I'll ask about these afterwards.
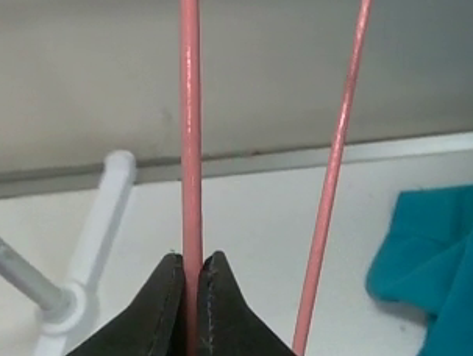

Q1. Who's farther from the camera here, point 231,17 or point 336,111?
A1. point 336,111

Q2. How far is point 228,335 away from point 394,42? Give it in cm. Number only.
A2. 47.6

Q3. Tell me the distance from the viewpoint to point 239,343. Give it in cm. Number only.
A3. 9.0

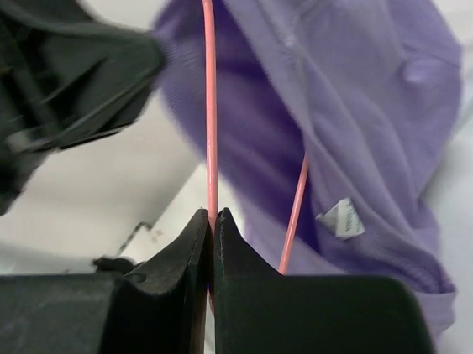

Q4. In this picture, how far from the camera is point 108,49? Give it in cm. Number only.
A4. 15.9

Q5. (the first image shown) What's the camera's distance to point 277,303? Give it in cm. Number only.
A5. 55.1

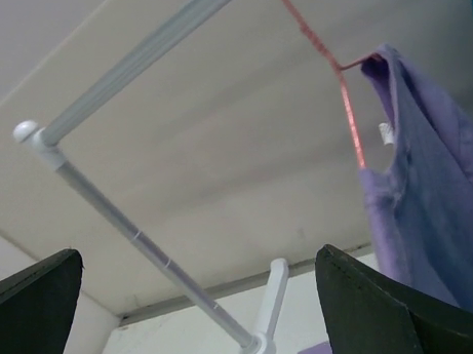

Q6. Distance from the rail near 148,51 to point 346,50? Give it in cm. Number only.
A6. 29.4

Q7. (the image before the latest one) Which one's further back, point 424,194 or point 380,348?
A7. point 424,194

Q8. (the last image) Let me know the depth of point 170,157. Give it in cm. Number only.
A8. 70.0

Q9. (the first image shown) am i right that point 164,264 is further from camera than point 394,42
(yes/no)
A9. No

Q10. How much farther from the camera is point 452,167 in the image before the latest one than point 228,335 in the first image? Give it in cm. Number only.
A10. 26.2

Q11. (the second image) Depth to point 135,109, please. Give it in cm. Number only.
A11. 19.6

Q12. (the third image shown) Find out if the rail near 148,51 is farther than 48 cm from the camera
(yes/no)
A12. No

